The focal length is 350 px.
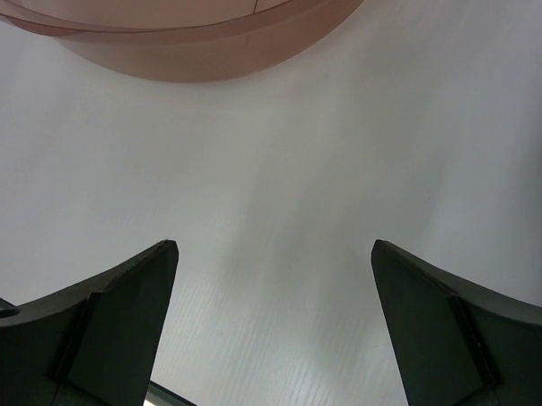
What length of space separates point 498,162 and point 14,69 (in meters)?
0.466

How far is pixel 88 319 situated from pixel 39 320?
1.4cm

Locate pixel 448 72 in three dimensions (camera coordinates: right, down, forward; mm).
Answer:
(146, -107, 283)

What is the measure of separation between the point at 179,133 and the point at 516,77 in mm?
284

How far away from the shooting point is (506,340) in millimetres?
63

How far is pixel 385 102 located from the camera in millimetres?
288

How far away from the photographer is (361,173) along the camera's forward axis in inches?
11.08

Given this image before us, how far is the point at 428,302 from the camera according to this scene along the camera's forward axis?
3.78 inches

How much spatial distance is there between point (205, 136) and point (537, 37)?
11.21 inches

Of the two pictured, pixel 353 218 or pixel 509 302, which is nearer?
pixel 509 302

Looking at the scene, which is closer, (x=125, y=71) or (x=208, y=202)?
(x=208, y=202)

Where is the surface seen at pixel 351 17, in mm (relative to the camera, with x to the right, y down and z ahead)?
(71, -165, 308)

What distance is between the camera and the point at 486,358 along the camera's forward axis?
0.069 m

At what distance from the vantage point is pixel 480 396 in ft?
0.237

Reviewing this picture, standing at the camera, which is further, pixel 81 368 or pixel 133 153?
pixel 133 153

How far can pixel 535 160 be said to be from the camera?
26.0 centimetres

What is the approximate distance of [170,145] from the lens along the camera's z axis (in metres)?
0.316
